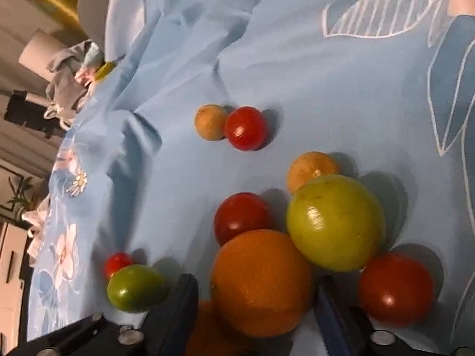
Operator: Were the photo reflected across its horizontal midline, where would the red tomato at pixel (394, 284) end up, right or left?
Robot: right
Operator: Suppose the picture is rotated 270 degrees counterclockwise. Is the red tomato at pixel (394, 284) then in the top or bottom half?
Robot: bottom
